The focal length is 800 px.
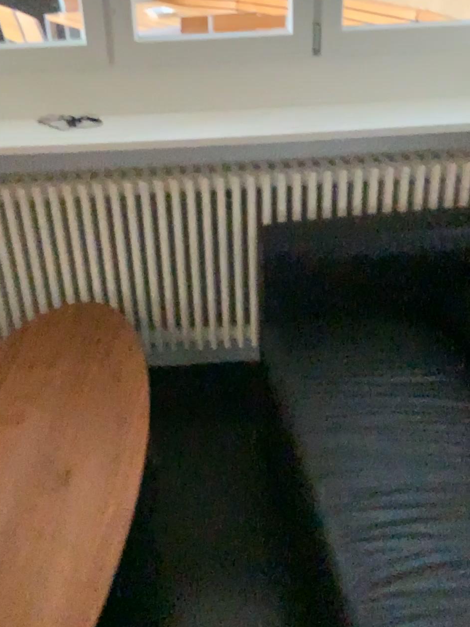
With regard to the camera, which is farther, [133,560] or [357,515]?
[133,560]

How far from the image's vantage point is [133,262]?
2590mm

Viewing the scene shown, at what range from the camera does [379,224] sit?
234 centimetres

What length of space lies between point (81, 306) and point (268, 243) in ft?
2.11

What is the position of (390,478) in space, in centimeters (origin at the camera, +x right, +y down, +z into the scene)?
(32, 34, 166)

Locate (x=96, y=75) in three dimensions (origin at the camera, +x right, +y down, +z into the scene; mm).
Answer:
(-428, -734, 2486)

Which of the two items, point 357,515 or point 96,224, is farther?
point 96,224

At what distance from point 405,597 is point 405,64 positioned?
67.4 inches

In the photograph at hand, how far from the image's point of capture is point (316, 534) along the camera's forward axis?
190 cm

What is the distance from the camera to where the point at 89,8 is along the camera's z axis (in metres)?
2.41

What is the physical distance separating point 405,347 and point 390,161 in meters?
0.62

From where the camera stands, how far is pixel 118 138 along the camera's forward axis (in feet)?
7.72

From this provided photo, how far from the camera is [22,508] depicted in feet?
5.39

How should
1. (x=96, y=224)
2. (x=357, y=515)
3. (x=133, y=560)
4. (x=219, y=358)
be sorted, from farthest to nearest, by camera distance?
(x=219, y=358)
(x=96, y=224)
(x=133, y=560)
(x=357, y=515)

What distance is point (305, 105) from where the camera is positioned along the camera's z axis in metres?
2.51

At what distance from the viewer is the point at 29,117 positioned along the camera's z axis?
2.51 metres

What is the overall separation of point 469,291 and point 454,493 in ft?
2.59

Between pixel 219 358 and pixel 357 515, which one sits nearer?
pixel 357 515

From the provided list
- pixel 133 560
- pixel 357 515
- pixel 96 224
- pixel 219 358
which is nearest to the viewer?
pixel 357 515

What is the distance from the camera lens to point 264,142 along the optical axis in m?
2.29

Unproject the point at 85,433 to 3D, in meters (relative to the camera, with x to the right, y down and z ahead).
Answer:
(-0.35, 0.28, 1.87)

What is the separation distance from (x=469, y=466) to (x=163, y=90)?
4.86 feet

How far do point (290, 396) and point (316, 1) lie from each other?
3.90 feet
